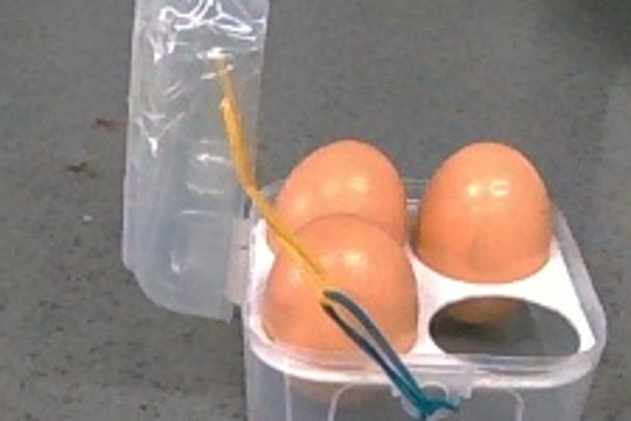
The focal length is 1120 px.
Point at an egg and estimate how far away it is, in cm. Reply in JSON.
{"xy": [346, 178], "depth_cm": 32.4}
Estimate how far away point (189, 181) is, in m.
0.27
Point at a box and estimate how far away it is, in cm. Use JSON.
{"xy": [514, 377], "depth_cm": 28.9}
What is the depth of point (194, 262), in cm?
28.2
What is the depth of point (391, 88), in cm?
54.4
